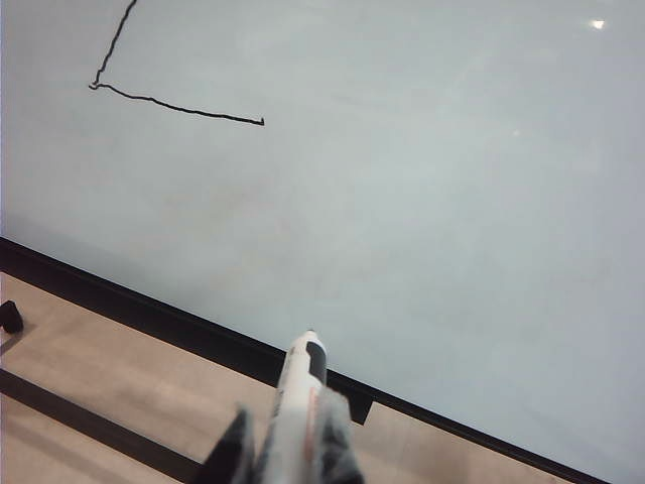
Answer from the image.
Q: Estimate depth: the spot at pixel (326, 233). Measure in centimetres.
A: Around 32.8 centimetres.
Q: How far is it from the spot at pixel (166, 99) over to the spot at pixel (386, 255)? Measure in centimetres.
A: Around 18.9 centimetres.
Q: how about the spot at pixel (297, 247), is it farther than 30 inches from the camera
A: No.
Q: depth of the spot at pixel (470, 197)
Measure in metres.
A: Around 0.270 metres.
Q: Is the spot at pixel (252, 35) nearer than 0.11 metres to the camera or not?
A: No.
